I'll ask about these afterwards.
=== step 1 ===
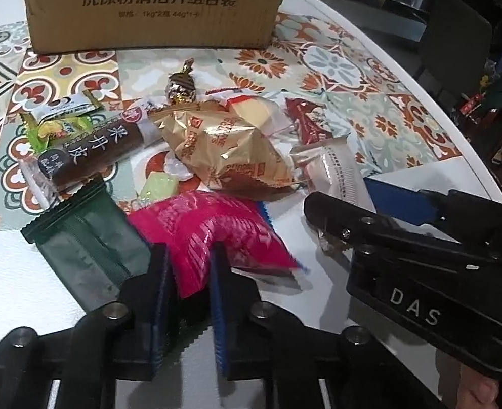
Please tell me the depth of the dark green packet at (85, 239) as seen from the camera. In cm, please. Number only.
12.9
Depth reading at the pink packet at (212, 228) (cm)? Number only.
12.6
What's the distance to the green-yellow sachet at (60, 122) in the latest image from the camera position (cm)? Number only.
16.0
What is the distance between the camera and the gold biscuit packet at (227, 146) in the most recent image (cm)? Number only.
15.1
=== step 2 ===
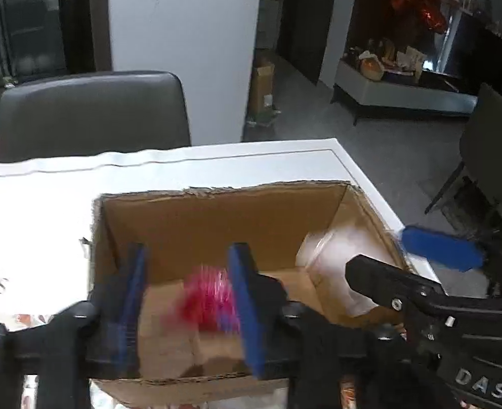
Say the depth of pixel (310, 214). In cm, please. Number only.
30.5
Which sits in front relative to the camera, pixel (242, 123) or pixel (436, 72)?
pixel (242, 123)
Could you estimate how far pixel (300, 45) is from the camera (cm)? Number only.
279.1
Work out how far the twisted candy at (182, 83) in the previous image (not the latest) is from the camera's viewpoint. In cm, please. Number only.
20.5
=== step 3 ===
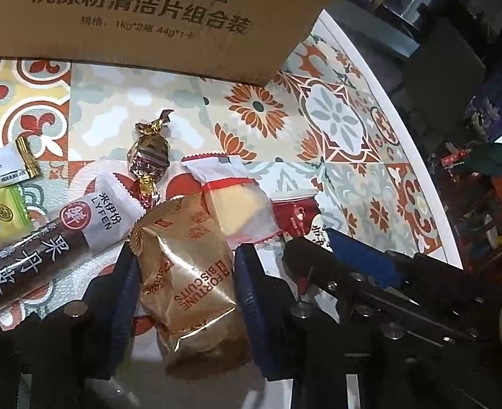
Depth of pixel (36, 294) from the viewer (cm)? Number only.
10.9
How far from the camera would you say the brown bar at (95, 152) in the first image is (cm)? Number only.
15.4
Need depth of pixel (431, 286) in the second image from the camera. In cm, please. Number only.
11.0
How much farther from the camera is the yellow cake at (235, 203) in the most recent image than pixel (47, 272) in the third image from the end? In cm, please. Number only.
4.4
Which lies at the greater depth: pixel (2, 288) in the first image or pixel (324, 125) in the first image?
pixel (324, 125) in the first image
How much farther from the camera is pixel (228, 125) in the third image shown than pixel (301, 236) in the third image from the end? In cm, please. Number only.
2.8
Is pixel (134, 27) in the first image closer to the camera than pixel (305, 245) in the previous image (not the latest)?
Yes
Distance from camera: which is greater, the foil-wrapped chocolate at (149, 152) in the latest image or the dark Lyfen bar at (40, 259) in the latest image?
foil-wrapped chocolate
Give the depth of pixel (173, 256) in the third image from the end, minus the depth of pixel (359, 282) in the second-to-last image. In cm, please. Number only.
-2.9
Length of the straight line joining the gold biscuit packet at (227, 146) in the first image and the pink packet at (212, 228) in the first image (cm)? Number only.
4.6
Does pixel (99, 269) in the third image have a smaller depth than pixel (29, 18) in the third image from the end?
Yes
